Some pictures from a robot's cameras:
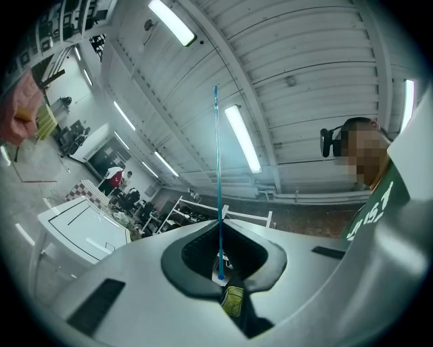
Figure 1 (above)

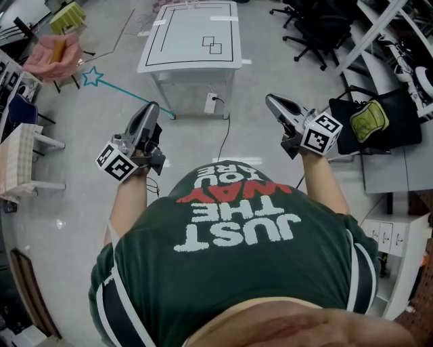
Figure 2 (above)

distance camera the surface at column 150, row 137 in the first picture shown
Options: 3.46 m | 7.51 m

3.46 m

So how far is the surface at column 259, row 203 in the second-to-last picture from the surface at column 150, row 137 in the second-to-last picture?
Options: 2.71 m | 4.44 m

4.44 m

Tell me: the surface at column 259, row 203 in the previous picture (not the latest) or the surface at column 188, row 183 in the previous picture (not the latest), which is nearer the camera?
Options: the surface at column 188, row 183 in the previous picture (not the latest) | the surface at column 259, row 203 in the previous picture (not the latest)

the surface at column 259, row 203 in the previous picture (not the latest)

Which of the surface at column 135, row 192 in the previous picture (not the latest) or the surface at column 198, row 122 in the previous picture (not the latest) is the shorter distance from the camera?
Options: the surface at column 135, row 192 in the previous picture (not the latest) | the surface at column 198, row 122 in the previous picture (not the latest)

the surface at column 198, row 122 in the previous picture (not the latest)

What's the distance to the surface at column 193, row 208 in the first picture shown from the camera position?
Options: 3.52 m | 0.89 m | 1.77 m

3.52 m

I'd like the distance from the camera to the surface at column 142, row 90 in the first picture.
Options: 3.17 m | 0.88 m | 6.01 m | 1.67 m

1.67 m

